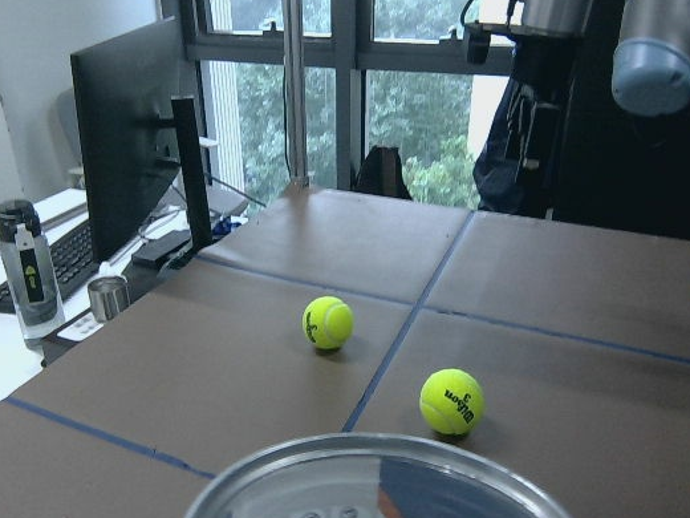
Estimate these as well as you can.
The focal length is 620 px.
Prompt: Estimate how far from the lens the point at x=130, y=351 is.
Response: 0.808 metres

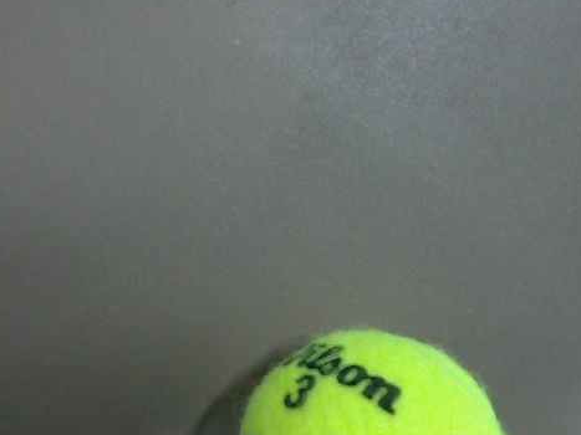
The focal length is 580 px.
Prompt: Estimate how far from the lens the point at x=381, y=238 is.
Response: 0.184 metres

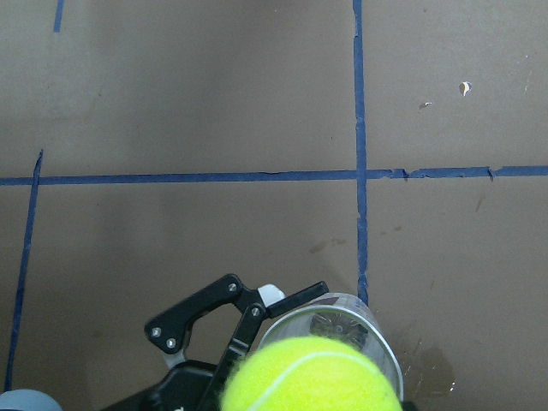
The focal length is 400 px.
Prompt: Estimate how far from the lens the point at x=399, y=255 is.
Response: 0.399 metres

